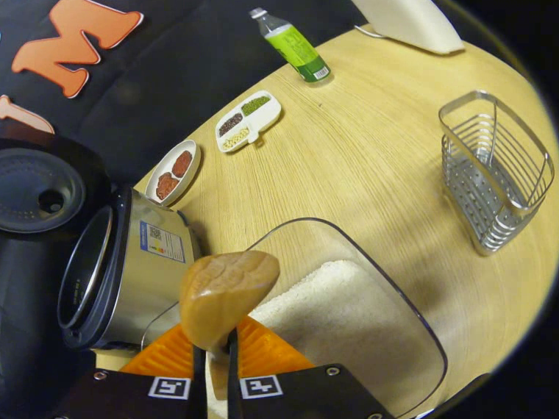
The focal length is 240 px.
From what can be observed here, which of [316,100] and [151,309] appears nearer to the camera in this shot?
[151,309]

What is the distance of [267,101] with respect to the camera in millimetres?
436

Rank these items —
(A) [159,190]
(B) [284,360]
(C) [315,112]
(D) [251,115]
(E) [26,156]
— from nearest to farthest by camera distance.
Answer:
(B) [284,360] → (E) [26,156] → (C) [315,112] → (D) [251,115] → (A) [159,190]

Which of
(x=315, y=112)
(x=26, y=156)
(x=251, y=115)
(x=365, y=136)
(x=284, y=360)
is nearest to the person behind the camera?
(x=284, y=360)

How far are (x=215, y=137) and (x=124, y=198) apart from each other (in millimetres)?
345

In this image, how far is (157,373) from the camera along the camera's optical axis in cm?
6.4

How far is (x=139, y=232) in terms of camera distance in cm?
21.5

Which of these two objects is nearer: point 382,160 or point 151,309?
point 151,309

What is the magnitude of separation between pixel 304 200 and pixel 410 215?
0.134 m

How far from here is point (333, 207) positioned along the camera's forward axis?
26.7cm

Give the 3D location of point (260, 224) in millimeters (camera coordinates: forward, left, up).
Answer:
(316, 26, -23)

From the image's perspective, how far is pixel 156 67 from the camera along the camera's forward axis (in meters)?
0.447

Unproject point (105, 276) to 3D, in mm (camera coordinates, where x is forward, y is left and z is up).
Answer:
(173, 164, -77)

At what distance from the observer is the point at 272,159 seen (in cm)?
36.7

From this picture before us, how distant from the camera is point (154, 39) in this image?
37.3cm

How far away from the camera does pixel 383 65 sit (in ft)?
1.040

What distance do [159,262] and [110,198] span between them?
14.0cm

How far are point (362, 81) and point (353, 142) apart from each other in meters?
0.161

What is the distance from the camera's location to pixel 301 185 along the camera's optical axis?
0.309 m

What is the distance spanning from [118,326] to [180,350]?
13.3 centimetres

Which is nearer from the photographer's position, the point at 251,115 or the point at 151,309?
the point at 151,309

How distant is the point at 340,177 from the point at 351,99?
167 mm

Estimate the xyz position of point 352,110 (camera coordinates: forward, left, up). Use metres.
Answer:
(0.318, -0.122, 0.165)
